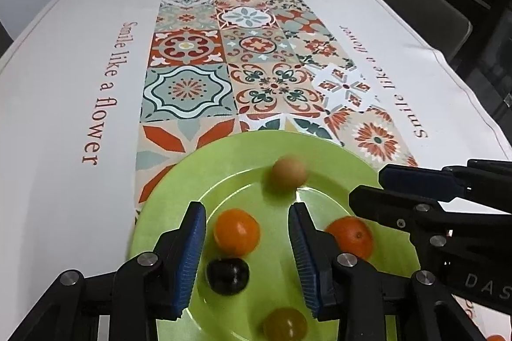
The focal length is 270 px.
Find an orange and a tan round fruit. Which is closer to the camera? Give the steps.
Orange: pixel (235, 233), depth ≈ 16.0 cm
Tan round fruit: pixel (287, 172), depth ≈ 20.6 cm
Depths: 16.0 < 20.6
Answer: orange
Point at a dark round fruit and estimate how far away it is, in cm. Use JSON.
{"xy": [227, 275], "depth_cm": 15.1}
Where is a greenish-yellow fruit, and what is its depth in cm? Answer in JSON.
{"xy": [285, 326], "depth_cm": 13.1}
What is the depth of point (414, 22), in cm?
54.8
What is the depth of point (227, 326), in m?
0.146
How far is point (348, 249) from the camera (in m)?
0.161
